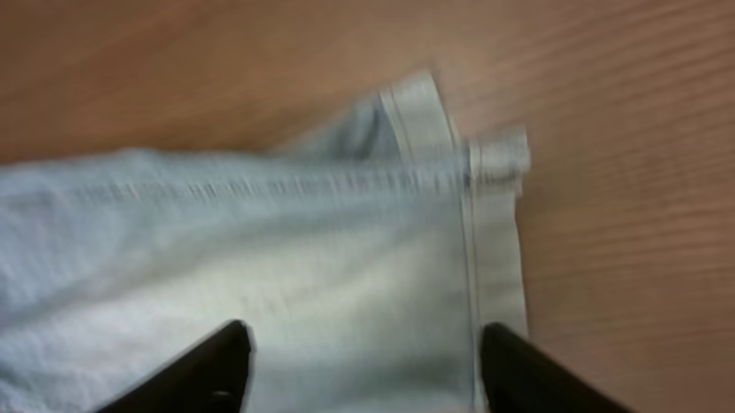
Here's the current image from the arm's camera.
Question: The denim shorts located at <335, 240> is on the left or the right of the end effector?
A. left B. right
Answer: A

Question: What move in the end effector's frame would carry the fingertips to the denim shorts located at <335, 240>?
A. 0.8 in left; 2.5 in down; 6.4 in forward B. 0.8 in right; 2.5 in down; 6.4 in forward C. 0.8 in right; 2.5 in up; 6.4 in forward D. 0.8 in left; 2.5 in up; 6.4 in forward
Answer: A

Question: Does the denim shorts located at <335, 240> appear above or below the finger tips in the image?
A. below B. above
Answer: B

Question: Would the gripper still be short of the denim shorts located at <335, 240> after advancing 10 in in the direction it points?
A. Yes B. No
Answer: B

